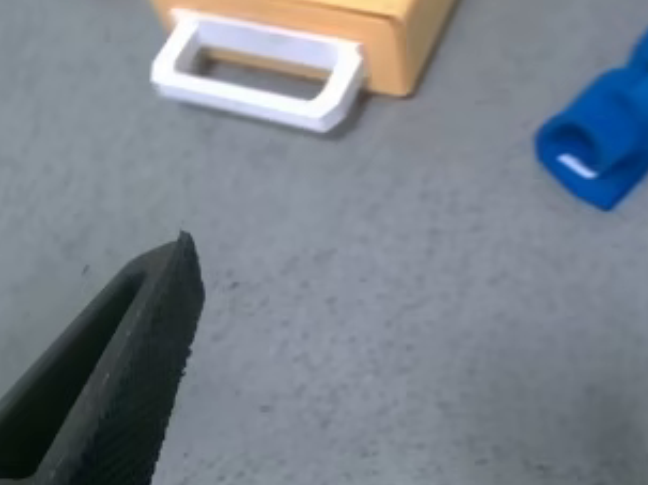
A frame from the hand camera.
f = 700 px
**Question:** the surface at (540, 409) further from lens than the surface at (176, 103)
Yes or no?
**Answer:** No

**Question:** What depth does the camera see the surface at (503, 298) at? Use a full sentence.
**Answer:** In camera coordinates, the surface at (503, 298) has a depth of 416 millimeters.

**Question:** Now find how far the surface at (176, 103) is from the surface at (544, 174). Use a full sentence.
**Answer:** The 3D distance between the surface at (544, 174) and the surface at (176, 103) comes to 283 millimeters.

